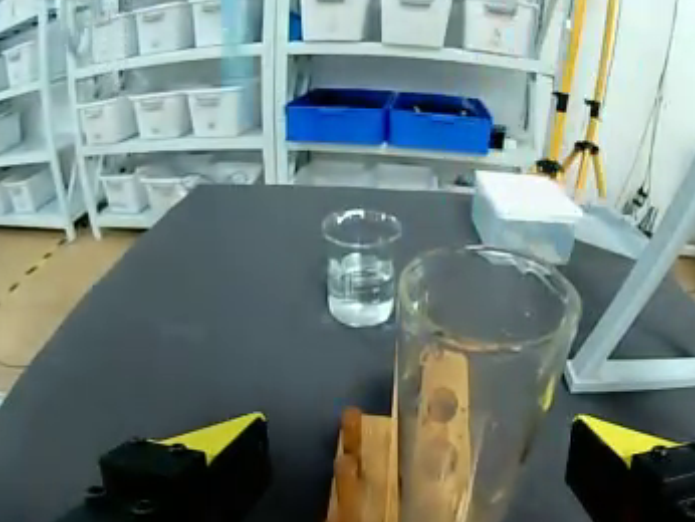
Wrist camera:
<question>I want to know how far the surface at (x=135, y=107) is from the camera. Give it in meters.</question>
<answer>1.813</answer>
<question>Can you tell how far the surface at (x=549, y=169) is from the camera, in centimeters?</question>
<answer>153.8</answer>
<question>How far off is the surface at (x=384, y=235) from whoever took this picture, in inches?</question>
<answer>13.9</answer>
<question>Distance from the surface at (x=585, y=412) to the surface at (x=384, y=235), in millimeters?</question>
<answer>215</answer>
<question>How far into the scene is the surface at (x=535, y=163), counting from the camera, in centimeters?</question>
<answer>158.3</answer>
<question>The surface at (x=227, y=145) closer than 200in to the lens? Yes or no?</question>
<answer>Yes</answer>
